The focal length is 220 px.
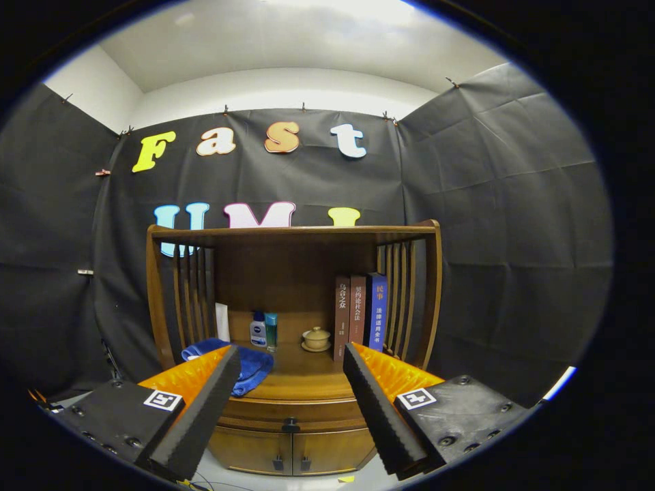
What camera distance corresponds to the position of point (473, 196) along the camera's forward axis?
0.849 meters

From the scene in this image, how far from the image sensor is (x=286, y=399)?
335 millimetres

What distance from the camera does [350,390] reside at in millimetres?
375

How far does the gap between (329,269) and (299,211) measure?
502mm

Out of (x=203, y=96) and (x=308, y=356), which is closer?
(x=308, y=356)

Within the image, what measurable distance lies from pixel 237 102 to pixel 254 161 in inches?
28.44

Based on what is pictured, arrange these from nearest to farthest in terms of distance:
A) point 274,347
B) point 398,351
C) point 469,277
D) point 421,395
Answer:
point 421,395 → point 398,351 → point 274,347 → point 469,277

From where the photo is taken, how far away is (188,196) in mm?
996

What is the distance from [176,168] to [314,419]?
1.429 metres

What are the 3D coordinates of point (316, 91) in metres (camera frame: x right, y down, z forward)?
(-0.018, -1.412, 1.375)

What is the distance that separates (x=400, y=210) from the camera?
1.222 meters

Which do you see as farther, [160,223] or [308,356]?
[160,223]

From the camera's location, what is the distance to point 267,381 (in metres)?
0.400

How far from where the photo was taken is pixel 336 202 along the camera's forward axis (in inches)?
45.12

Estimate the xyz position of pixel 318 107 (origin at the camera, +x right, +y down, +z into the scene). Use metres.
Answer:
(-0.019, -1.151, 1.329)

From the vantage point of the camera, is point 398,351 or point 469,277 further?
point 469,277

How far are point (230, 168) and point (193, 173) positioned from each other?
0.223 metres

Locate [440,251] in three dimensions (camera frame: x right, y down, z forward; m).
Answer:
(0.215, 0.010, 0.386)

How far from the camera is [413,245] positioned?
49.6 cm

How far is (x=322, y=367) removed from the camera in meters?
0.487

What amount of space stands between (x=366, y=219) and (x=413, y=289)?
29.00 inches

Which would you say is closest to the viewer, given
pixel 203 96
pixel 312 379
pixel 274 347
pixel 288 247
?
pixel 312 379

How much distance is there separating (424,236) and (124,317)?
1.467 metres
